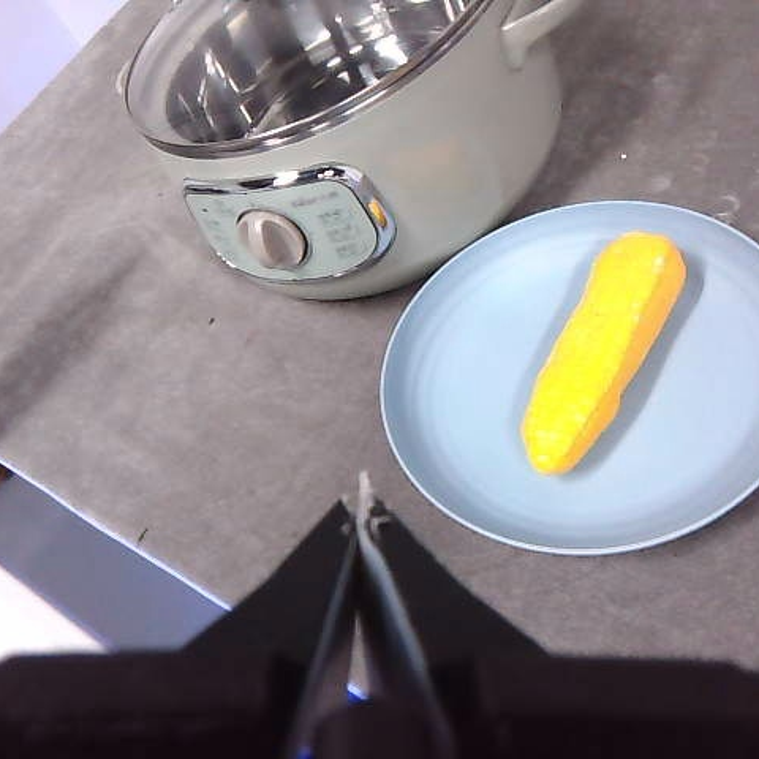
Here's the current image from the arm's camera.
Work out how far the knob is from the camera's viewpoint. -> About 38.0cm.
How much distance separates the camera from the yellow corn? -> About 33.9cm.
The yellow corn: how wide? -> About 3.8cm.
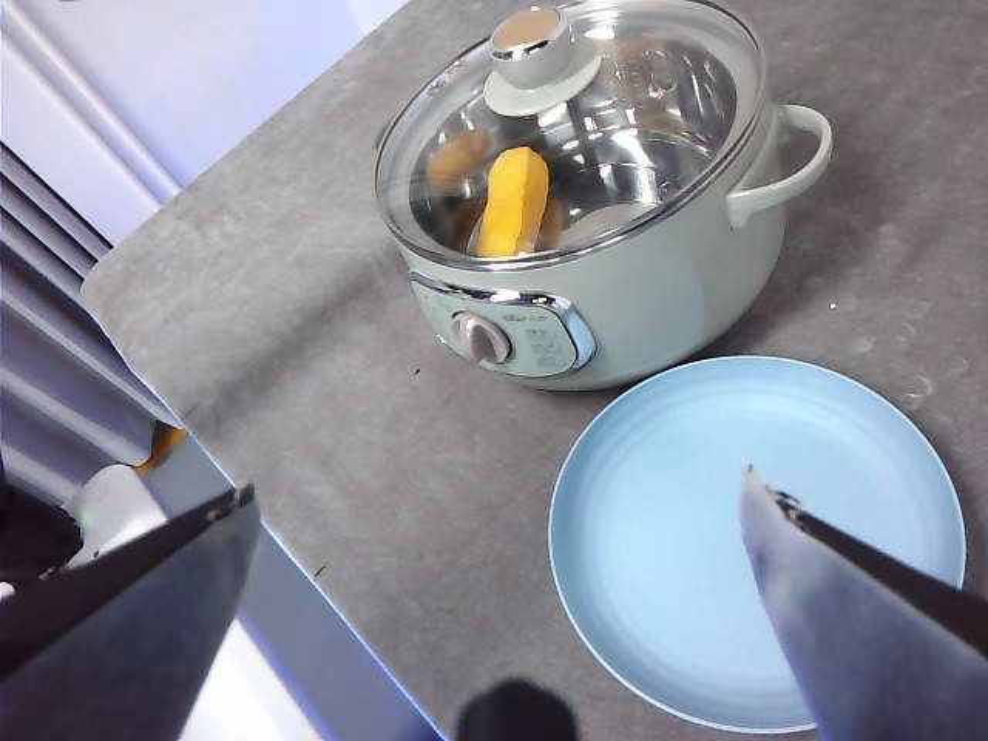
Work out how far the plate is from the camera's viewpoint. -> About 36.8cm.
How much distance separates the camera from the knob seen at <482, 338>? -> About 40.2cm.
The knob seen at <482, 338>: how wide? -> About 3.8cm.
